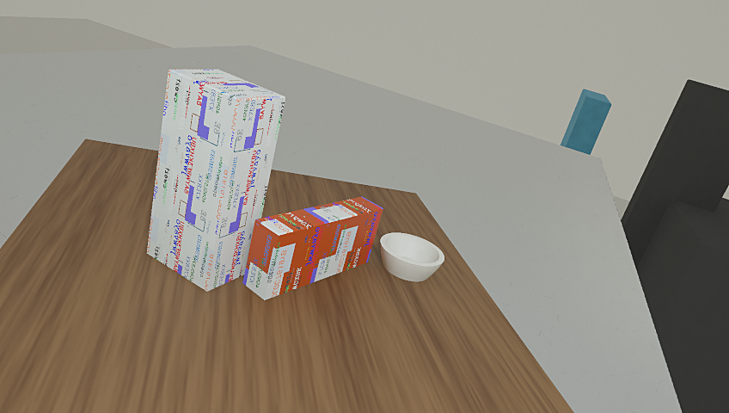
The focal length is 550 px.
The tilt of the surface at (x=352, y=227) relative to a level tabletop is 90 deg.
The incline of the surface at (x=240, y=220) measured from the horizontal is 90 deg.
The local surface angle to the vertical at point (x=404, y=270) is 22 deg.
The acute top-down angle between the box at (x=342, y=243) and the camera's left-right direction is 50 deg.
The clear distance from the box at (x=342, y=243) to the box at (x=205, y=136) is 0.3 inches.
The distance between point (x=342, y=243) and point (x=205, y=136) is 5.0 inches.
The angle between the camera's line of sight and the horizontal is 22 deg.
